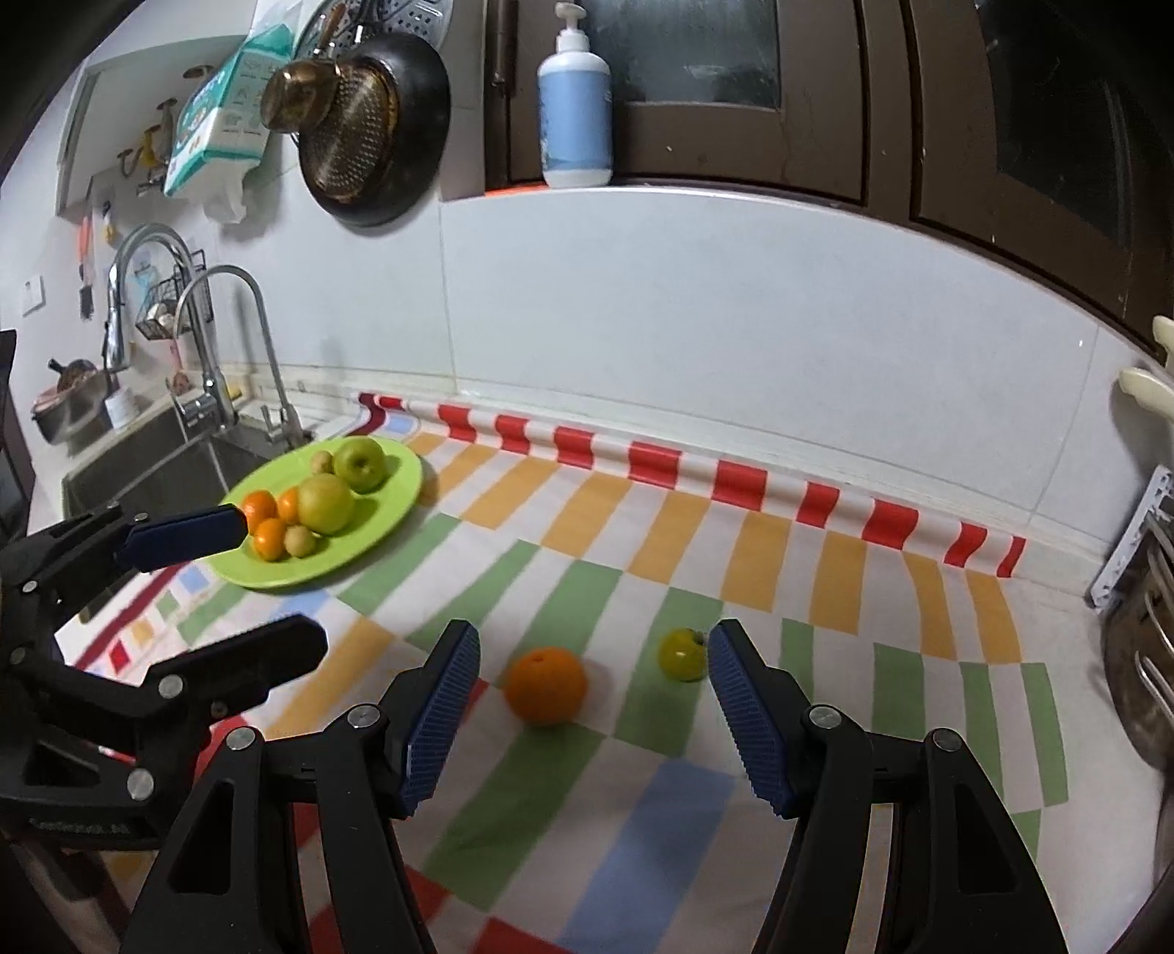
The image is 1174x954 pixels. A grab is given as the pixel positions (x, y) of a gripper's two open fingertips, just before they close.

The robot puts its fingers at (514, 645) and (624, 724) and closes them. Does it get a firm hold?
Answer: Yes

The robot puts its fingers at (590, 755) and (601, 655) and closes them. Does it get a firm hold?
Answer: No

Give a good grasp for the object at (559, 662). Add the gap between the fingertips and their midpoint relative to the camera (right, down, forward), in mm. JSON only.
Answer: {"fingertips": [[486, 704], [605, 688]], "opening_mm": 62, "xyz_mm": [-25, 100, 219]}

